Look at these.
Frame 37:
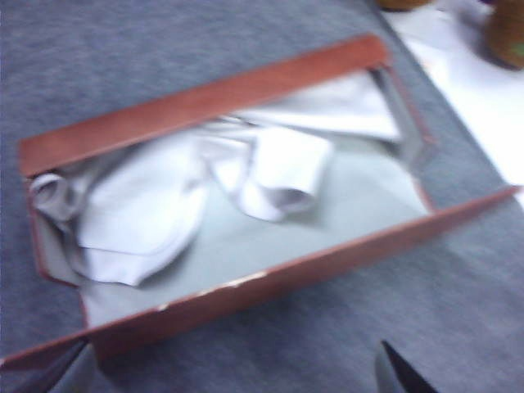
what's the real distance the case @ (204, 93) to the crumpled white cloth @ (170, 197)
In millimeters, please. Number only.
46
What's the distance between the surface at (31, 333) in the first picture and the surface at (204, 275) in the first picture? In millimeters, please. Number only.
71
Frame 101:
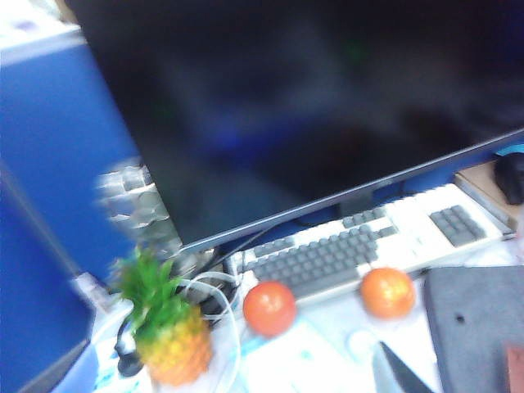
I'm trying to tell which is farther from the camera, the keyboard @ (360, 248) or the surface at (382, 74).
keyboard @ (360, 248)
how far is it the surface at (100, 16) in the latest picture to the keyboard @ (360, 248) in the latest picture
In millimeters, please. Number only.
493
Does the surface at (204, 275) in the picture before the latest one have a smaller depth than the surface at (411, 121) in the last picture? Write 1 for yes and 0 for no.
1
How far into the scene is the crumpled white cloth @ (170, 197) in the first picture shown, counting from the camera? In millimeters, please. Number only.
160
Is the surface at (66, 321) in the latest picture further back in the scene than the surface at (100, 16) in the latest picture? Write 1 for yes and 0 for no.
1
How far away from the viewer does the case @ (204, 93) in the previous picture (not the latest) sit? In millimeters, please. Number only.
154
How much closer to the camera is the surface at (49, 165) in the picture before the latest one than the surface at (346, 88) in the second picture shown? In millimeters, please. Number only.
304
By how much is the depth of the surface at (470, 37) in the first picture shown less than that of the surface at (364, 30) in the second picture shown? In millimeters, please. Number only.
150
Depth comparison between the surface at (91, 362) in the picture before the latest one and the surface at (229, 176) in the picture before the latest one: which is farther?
surface at (229, 176) in the picture before the latest one
